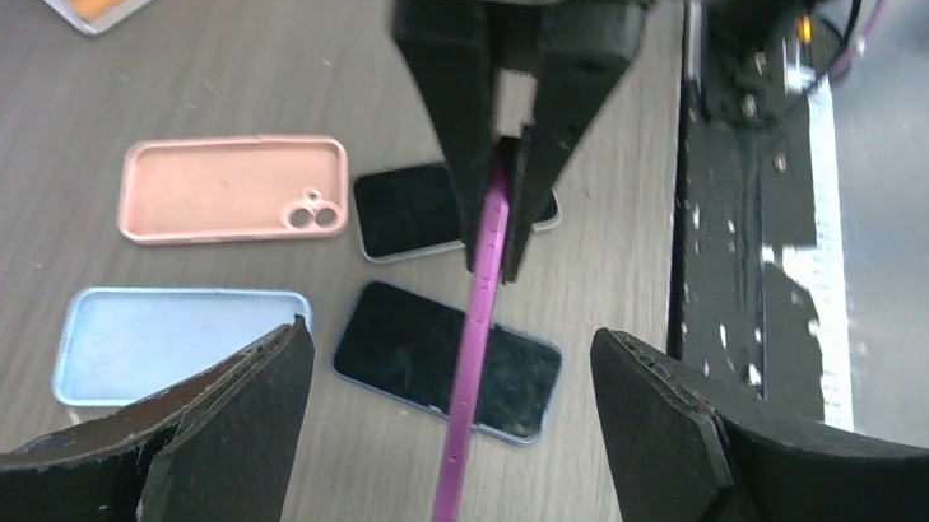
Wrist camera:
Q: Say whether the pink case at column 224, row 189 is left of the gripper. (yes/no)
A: Yes
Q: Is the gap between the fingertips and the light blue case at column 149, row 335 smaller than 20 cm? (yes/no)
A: No
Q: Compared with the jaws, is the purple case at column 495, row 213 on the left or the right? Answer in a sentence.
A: That's right.
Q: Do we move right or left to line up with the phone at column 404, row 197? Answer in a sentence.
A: Pretty sure it's left.
